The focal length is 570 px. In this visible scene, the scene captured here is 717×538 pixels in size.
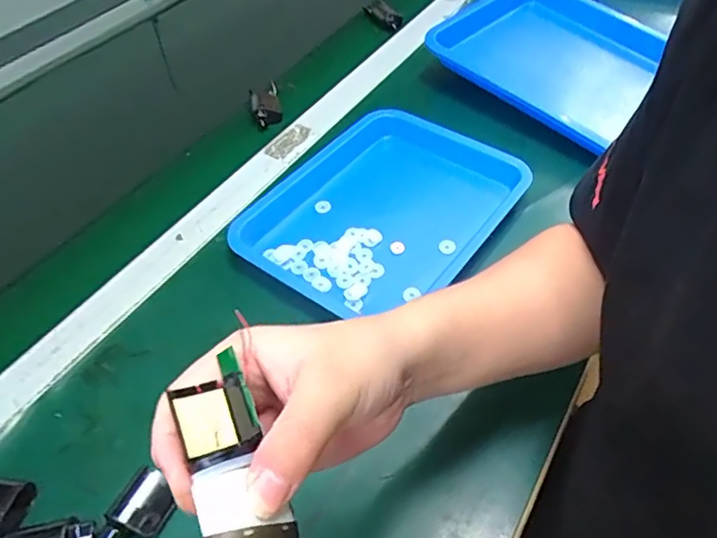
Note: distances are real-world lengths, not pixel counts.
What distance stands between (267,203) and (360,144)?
14.4 centimetres

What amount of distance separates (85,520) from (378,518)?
0.22 metres

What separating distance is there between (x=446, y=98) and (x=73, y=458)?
23.50 inches

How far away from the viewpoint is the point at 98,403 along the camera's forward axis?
0.50m

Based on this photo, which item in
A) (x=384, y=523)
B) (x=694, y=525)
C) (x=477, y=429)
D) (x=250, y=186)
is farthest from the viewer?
(x=250, y=186)

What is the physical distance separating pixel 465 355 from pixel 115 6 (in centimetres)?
85.7

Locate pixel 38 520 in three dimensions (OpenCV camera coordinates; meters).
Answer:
(-0.230, 0.181, 0.427)

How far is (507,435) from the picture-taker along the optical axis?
0.46m

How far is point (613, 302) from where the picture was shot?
12.70 inches

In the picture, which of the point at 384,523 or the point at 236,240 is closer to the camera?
the point at 384,523

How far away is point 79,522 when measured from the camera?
1.402 ft

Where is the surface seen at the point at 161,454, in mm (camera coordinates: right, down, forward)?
(-81, 76, 239)

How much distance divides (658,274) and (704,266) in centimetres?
3.3

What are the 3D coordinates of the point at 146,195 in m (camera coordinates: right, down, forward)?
(-0.243, -0.084, 0.670)

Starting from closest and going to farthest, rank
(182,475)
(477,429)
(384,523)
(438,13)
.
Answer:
(182,475), (384,523), (477,429), (438,13)

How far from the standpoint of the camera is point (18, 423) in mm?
486

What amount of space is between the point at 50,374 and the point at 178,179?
0.854ft

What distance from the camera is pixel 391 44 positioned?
2.829 feet

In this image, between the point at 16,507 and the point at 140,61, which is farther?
the point at 140,61

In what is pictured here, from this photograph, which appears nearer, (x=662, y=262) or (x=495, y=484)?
(x=662, y=262)

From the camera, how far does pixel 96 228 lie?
0.65 meters

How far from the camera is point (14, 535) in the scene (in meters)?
0.42

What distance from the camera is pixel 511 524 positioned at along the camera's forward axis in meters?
0.41
